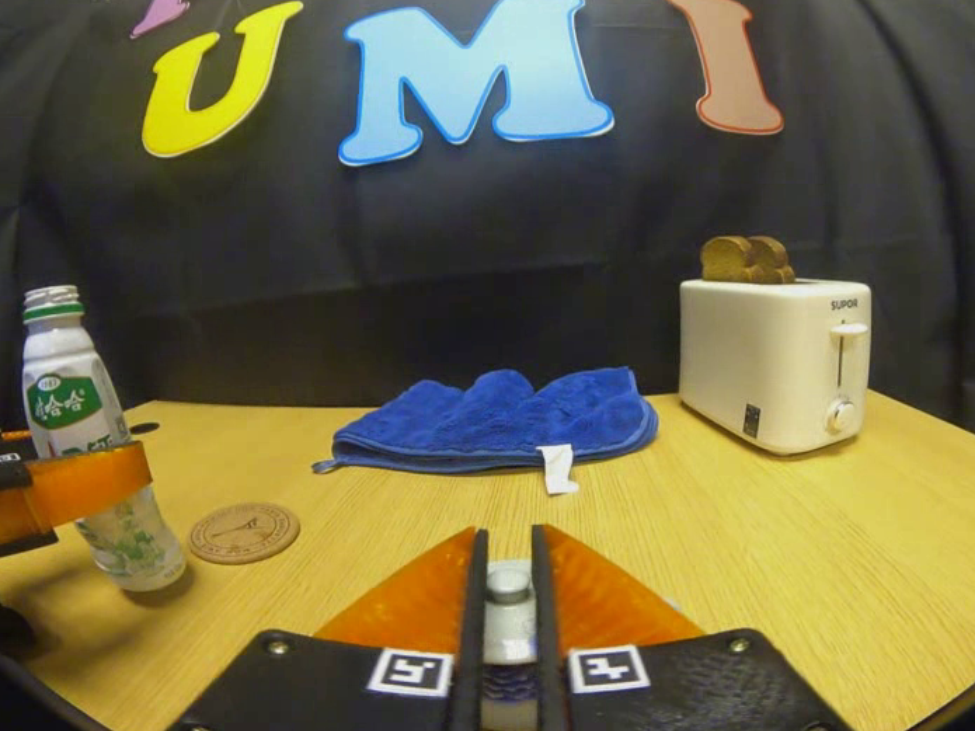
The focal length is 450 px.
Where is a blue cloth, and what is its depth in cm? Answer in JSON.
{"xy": [446, 430], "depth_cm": 37.7}
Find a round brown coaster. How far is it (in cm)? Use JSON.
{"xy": [247, 531], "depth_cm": 24.8}
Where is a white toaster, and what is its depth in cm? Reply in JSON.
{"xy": [770, 334], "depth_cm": 31.6}
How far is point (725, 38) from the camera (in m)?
0.507
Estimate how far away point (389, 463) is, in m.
0.370
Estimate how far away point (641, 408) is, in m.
0.407
